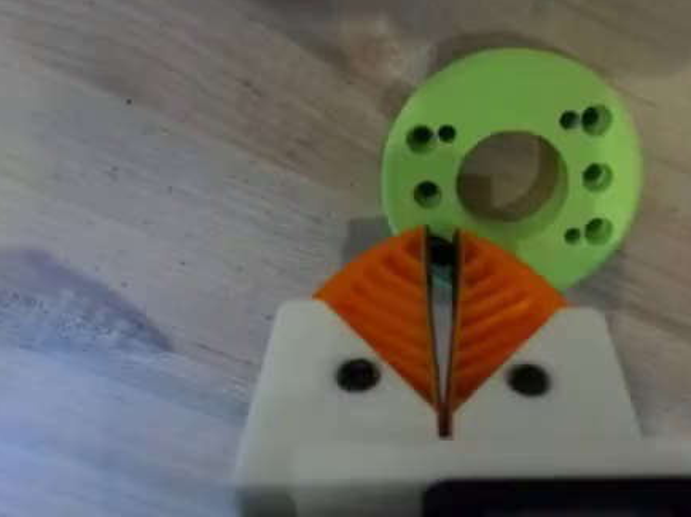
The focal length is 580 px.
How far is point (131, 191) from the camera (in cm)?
21.6
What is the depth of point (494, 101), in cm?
18.9
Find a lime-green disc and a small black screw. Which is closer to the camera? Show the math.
Lime-green disc: pixel (507, 89), depth ≈ 18.8 cm
Small black screw: pixel (357, 376), depth ≈ 14.7 cm
Comparison: 14.7 < 18.8
Answer: small black screw
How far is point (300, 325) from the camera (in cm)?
16.2
